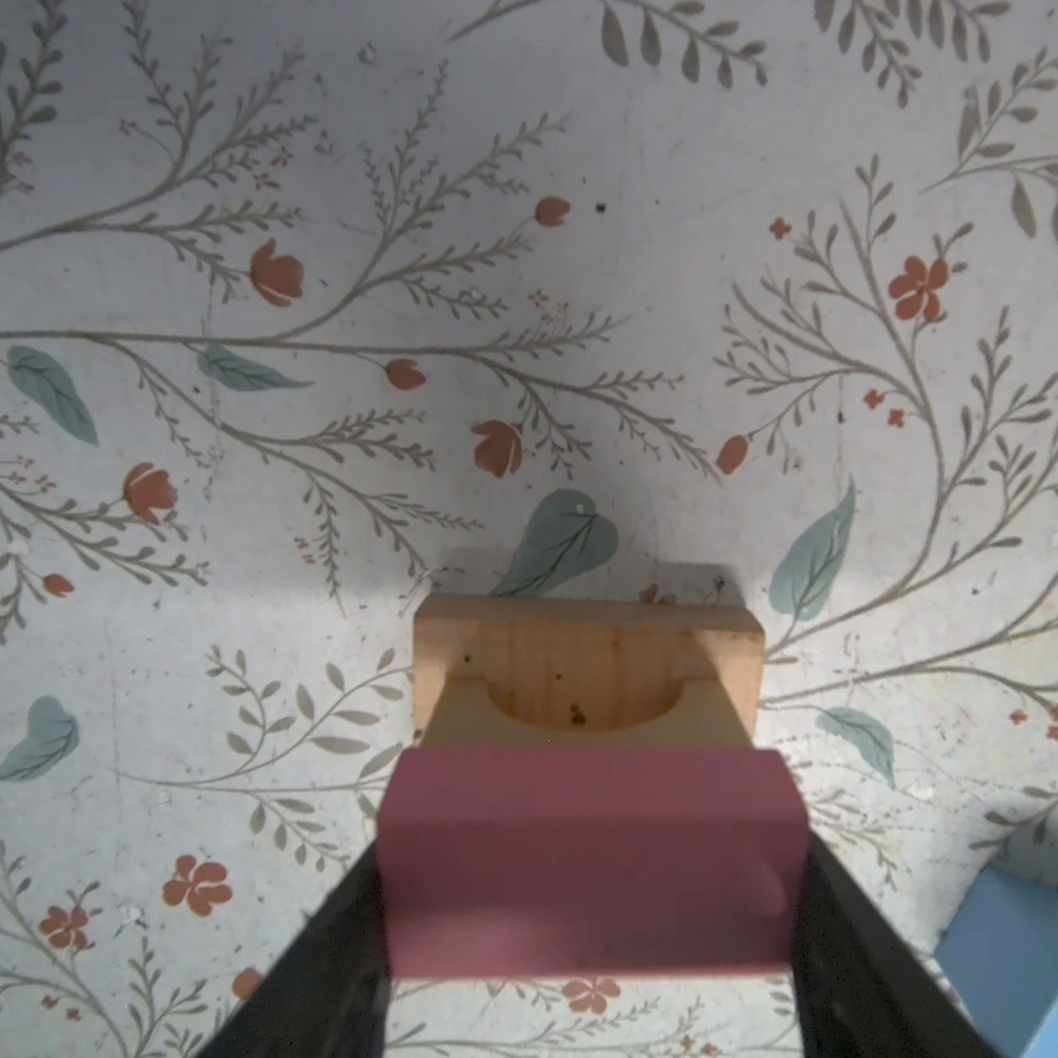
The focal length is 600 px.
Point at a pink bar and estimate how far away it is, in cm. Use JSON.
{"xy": [558, 864], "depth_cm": 8.5}
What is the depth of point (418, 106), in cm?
12.0
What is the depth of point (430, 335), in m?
0.128
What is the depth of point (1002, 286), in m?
0.130
